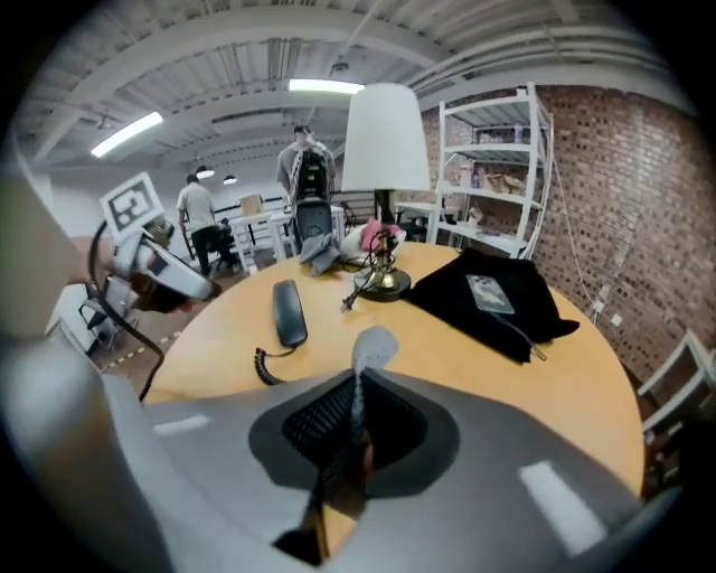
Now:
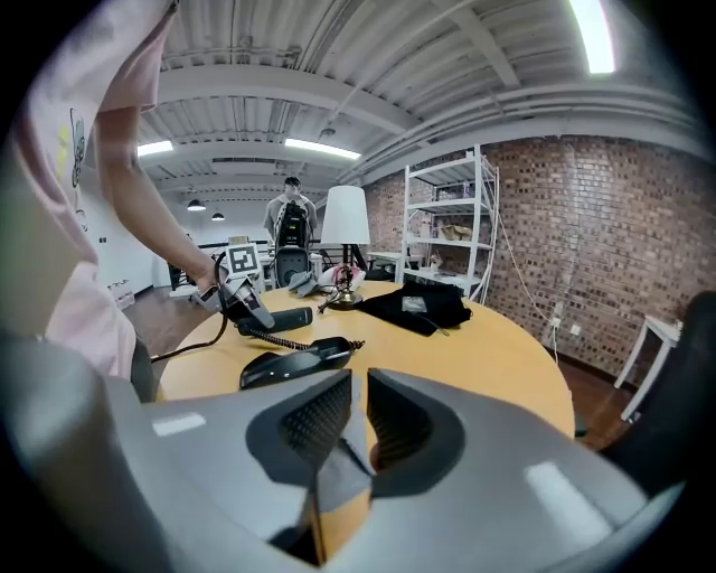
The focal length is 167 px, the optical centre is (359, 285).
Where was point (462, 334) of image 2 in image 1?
[553, 350]
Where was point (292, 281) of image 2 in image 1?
[304, 250]
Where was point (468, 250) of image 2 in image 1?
[517, 206]
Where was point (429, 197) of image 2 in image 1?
[467, 140]
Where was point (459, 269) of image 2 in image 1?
[501, 227]
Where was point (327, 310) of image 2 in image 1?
[358, 302]
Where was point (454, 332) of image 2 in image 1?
[549, 352]
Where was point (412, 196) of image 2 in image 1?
[447, 138]
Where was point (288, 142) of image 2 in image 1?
[293, 86]
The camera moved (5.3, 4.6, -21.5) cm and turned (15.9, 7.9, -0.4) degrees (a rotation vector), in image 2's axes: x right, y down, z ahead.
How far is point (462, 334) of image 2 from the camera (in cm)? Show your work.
Same point in image 1: (553, 350)
Lens distortion: too large to triangulate
Estimated depth ≈ 40.3 cm
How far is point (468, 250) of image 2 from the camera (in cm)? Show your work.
Same point in image 1: (517, 206)
Lens distortion: too large to triangulate
Estimated depth ≈ 200.9 cm
